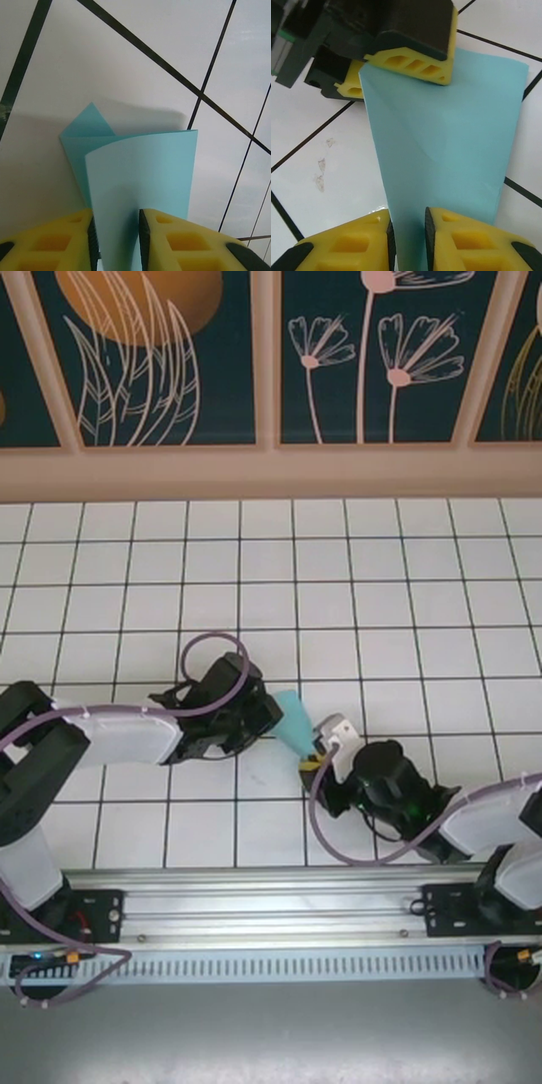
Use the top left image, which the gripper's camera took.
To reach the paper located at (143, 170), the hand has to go right.
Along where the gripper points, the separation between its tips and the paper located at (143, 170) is 0.012 metres.
